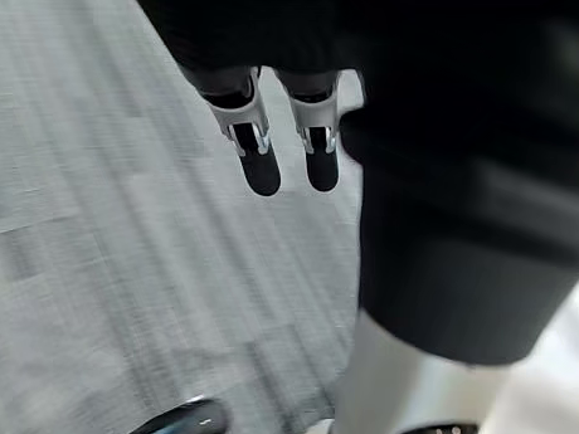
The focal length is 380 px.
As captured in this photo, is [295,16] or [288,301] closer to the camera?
[295,16]

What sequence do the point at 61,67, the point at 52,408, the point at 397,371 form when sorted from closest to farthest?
the point at 397,371 < the point at 52,408 < the point at 61,67

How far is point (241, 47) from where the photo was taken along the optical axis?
7.8cm

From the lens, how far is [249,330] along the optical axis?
63.5cm

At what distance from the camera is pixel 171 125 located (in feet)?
2.542

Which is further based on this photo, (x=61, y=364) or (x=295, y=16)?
(x=61, y=364)

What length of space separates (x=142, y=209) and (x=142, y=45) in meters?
0.359

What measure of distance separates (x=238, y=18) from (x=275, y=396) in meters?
0.612

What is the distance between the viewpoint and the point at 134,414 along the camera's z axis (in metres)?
0.541

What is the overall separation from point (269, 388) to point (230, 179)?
0.388 m

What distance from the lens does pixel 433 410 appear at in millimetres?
64

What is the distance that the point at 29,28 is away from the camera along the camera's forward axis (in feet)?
2.578

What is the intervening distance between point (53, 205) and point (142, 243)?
13.6cm

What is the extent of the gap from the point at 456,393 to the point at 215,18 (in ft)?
0.259

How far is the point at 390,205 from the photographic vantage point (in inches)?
2.36

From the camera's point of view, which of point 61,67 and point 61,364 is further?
point 61,67

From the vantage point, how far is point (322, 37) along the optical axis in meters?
0.070

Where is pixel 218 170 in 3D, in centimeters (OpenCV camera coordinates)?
(-13.0, -8.5, 76.0)

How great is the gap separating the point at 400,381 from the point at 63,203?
69.6 cm

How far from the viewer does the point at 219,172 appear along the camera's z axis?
0.758 meters

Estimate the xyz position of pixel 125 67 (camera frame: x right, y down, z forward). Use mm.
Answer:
(-300, -275, 803)

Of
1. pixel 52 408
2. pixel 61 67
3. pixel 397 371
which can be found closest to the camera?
pixel 397 371

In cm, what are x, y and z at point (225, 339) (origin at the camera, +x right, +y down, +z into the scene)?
(-10.1, 19.8, 61.9)
